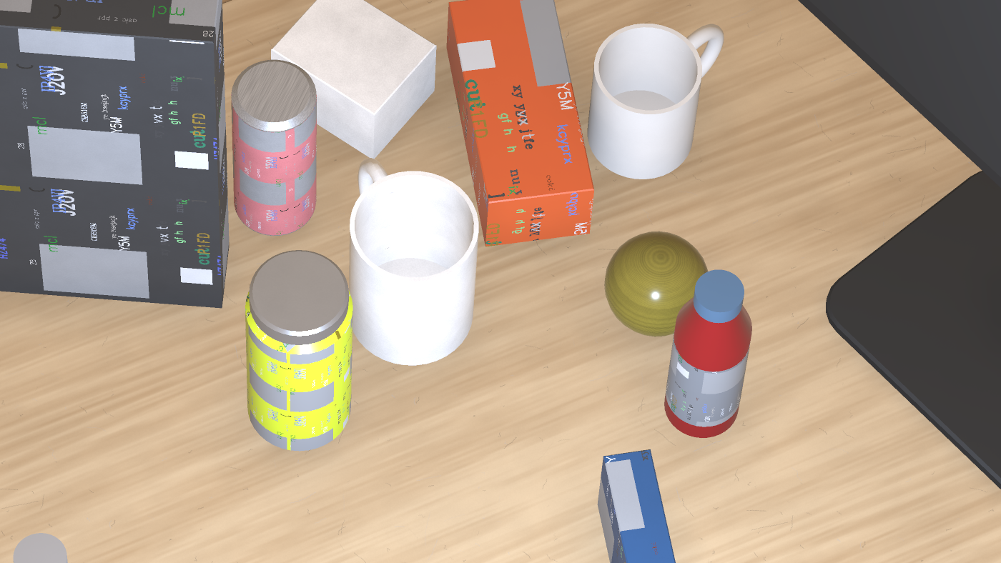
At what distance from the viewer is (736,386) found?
2.778 meters

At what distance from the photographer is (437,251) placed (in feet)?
9.385

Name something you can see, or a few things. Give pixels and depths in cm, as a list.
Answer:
- ball (652, 281): 280.4 cm

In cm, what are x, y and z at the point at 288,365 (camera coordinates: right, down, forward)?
(-12.8, 5.1, 270.5)

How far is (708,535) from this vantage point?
2.786 meters

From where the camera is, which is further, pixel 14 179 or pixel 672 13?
pixel 672 13

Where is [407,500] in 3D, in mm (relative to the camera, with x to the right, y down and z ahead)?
(-58, 136, 2791)

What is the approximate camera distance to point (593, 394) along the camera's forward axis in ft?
9.296

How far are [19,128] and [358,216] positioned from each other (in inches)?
9.01

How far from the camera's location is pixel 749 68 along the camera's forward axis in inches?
116.63

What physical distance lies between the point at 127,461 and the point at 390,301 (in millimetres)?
194

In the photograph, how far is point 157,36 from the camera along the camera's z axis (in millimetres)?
2590

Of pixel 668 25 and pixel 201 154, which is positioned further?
pixel 668 25

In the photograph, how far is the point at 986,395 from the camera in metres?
2.833

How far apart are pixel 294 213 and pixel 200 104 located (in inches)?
8.96

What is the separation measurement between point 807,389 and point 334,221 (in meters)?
0.324

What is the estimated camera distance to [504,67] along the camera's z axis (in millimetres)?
2889
